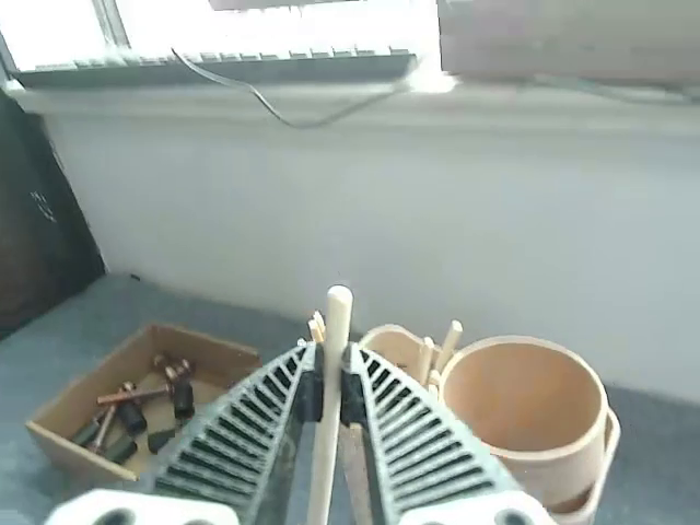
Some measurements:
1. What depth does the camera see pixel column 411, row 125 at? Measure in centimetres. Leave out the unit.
39.1
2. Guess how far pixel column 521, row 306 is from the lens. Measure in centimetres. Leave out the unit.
47.2
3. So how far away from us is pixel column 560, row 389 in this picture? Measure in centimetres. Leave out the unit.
25.3
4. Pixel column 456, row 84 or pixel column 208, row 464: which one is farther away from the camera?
pixel column 456, row 84
